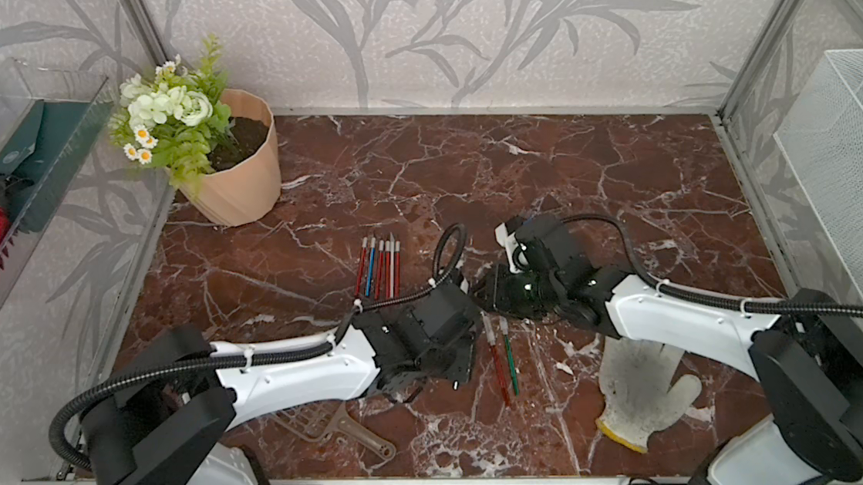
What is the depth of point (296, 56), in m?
1.168
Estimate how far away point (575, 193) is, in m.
1.099
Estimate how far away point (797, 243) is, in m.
1.062
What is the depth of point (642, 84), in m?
1.235
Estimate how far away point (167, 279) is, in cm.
98.3
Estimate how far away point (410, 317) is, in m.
0.670
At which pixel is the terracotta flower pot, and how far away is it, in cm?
(244, 180), 90.9 cm
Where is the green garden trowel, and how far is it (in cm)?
(53, 141), 74.7 cm
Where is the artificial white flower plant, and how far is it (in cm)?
(173, 114), 80.6 cm
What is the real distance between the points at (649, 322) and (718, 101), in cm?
82.7
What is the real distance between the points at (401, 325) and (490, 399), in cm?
27.3
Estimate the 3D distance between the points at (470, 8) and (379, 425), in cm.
73.9
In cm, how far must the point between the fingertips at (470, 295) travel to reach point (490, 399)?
15.3
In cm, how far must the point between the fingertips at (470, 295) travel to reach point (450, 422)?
18.5
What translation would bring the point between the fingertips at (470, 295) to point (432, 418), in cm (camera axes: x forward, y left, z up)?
-4.6, 6.0, -17.0
